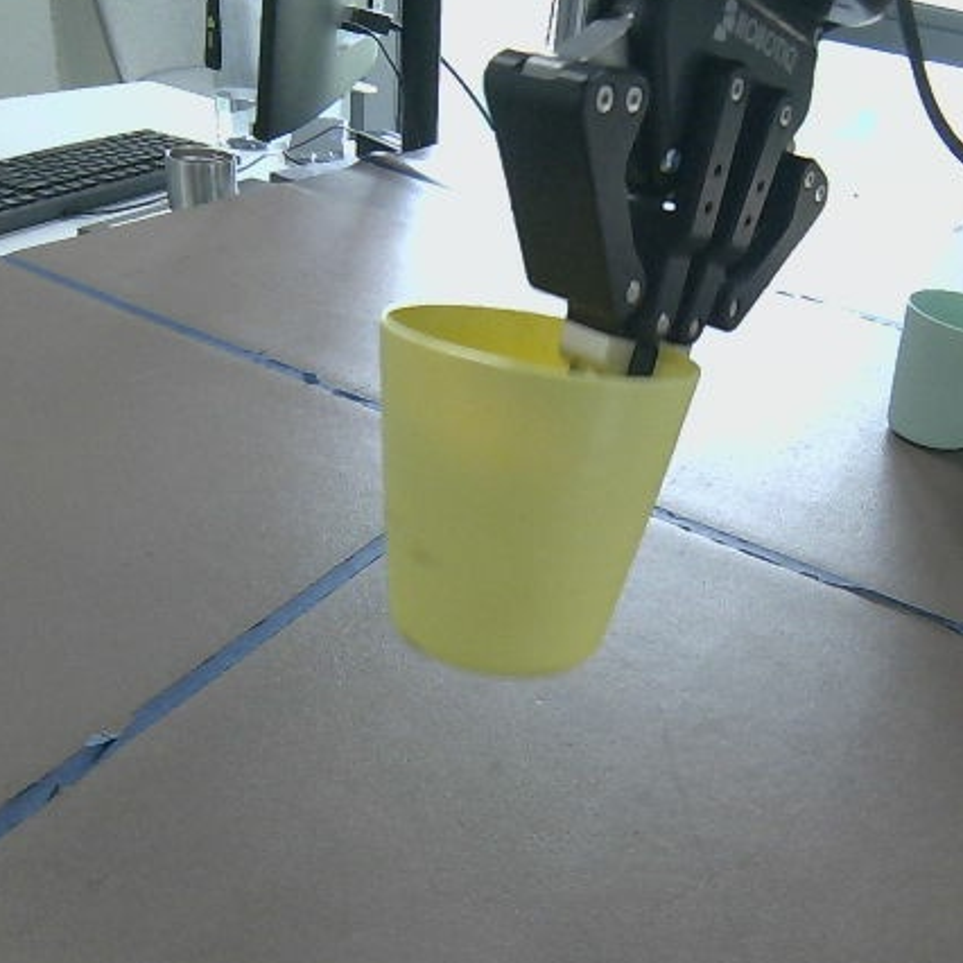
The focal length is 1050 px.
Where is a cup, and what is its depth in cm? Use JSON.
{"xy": [523, 460], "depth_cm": 25.1}
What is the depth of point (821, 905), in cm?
35.4
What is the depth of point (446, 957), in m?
0.32
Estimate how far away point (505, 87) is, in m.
0.23
